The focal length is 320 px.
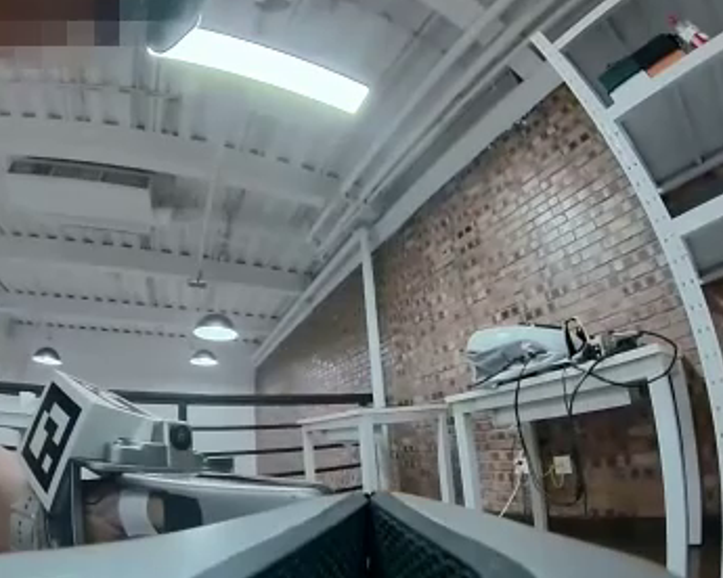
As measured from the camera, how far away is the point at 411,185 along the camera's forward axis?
102.20 inches

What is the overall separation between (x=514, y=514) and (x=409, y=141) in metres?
2.353

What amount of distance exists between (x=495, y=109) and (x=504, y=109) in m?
0.074

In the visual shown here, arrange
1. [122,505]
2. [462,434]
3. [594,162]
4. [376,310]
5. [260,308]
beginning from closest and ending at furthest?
[122,505], [462,434], [594,162], [376,310], [260,308]

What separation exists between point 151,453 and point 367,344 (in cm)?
261.3

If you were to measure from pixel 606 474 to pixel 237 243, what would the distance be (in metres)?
3.704

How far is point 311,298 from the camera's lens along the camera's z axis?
3944 mm

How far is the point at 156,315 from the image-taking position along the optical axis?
442.1 cm

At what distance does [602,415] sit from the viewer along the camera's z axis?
1.043 metres

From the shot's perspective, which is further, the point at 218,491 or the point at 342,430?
the point at 342,430

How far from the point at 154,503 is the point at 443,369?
1.975 meters

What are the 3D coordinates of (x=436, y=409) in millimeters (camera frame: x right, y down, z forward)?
(386, 609, 1497)

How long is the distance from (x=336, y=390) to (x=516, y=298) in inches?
84.38

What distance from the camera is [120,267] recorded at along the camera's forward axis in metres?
3.145

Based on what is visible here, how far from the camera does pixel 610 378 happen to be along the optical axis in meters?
0.667

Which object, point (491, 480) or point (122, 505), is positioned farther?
point (491, 480)

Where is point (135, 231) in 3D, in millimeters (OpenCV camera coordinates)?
(-2151, -613, 2714)

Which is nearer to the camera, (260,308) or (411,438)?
(411,438)

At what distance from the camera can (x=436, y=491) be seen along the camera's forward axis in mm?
1770

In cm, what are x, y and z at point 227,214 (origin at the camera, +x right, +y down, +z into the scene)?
(-132.3, -76.1, 305.0)

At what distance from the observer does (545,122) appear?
61.27 inches

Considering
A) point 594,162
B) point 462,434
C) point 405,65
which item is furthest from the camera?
point 405,65

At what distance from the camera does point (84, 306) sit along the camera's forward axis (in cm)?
393.9
